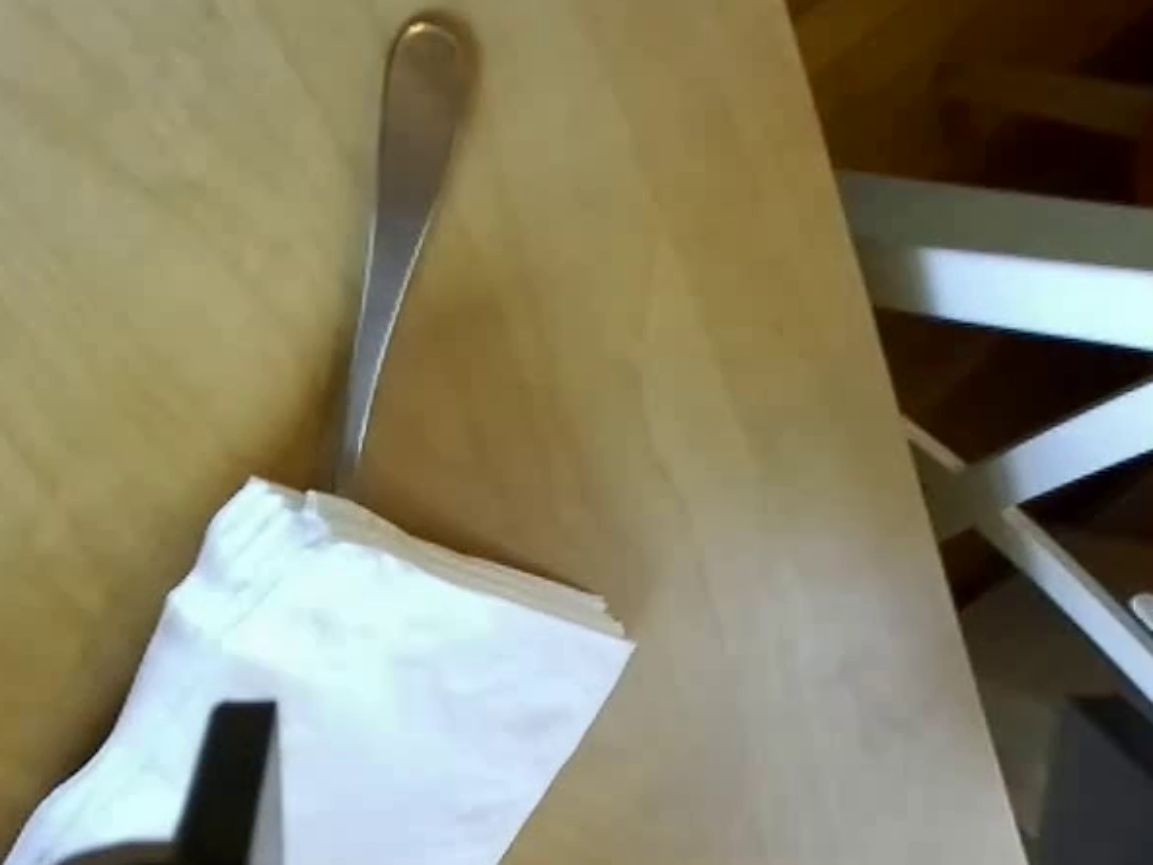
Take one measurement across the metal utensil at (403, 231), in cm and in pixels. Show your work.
Actual size ≈ 10.7 cm
Edge pixels: (373, 415), (440, 13)
Apparent size = √((440 − 373)² + (415 − 13)²) = 408 px
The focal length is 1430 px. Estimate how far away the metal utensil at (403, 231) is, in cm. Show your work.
Depth = focal length × actual size ÷ apparent size = 1430 × 10.7 ÷ 408 = 37.5 cm
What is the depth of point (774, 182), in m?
0.432
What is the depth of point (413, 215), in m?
0.374
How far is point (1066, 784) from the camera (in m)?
0.155
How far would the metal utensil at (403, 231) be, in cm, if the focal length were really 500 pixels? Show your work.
Depth = focal length × actual size ÷ apparent size = 500 × 10.7 ÷ 408 = 13.1 cm
